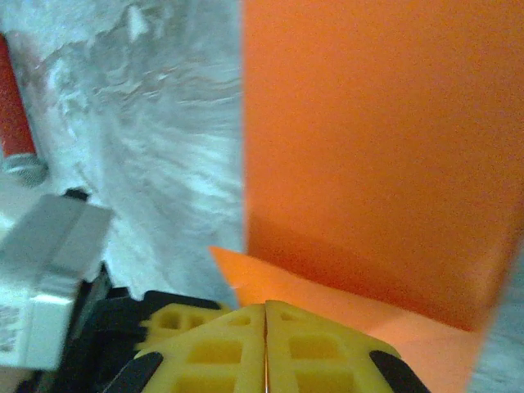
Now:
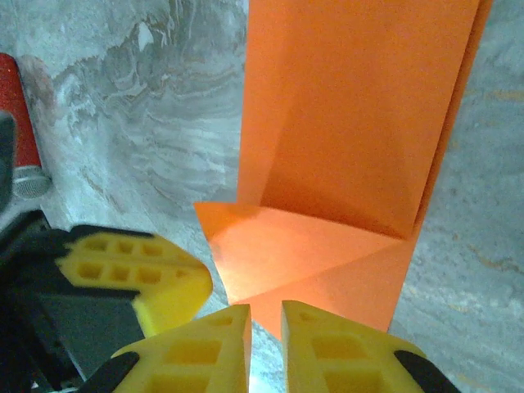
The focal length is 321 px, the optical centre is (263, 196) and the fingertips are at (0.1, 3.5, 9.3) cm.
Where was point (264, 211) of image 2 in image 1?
[281, 272]
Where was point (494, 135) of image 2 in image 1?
out of view
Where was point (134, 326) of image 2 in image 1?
out of view
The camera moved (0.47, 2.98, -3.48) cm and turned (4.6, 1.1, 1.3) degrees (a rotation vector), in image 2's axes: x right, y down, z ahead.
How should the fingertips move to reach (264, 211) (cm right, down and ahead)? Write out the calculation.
Same point in image 1: (281, 272)
Lens distortion: small
Without the rotation = (281, 272) rotated by (-4.6, -1.1, -1.3) degrees = (277, 299)
Disparity in y = 299 - 211 = 88 px
Pixels from centre = 299 - 196 = 103 px
Depth = (focal length * move down - pixels from centre * move ahead) / disparity = (321 * 2.98 - 103 * (-3.48)) / 88 = (956.58 - (-358.44)) / 88 = 1315.02 / 88 = 14.9 cm
Right of the camera = (x - centre x) * depth / focal length = (264 - 263) * 14.9 / 321 = 0.0 cm
Down from the camera = (y - centre y) * depth / focal length = (211 - 196) * 14.9 / 321 = 0.7 cm
Offset = (right, down, depth) - fingertips = (0.0, 0.7, 14.9) - (0.1, 3.5, 9.3) = (-0.1, -2.8, 5.6) cm
Is that point where the fingertips would close? no
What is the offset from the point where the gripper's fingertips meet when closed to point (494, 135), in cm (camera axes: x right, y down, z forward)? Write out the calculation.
Same point in image 1: out of view, so can't triangulate
Depth by eye ~ 9.4 cm
Right of the camera = (x - centre x) * depth / focal length = (494 - 263) * 9.4 / 321 = 6.8 cm
Down from the camera = (y - centre y) * depth / focal length = (135 - 196) * 9.4 / 321 = -1.8 cm
Offset = (right, down, depth) - fingertips = (6.8, -1.8, 9.4) - (0.1, 3.5, 9.3) = (6.7, -5.3, 0.1) cm
Is that point where the fingertips would close? no
